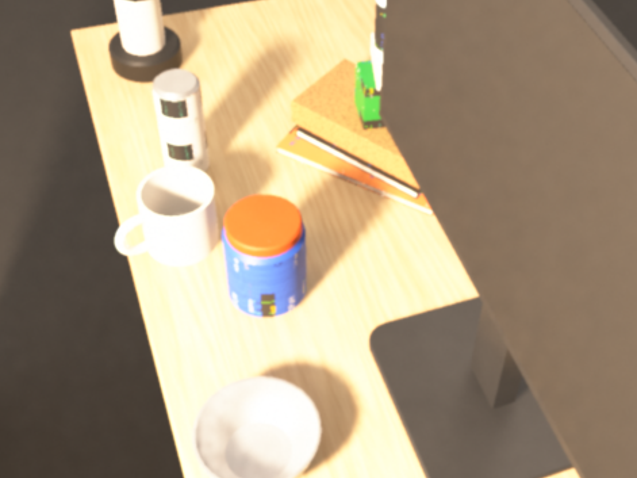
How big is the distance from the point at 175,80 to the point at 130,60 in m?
0.209

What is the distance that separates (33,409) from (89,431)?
0.122 meters

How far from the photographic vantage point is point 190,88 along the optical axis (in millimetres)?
1087

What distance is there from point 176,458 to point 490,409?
3.180ft

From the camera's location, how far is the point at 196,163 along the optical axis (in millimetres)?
1161

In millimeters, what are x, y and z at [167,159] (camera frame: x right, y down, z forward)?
(-181, -96, 1162)

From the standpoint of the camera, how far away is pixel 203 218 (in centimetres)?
105.2

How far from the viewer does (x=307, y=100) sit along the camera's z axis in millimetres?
1196

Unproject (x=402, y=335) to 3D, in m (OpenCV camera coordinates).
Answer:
(0.089, 0.102, 1.010)

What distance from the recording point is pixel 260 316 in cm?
103.0

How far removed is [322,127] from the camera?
118.9 centimetres

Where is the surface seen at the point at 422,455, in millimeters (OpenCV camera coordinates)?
(100, 208, 916)

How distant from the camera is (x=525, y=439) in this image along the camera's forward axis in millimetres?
925

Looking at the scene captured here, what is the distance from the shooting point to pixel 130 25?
1252mm

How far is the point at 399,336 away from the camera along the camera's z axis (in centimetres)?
100.9
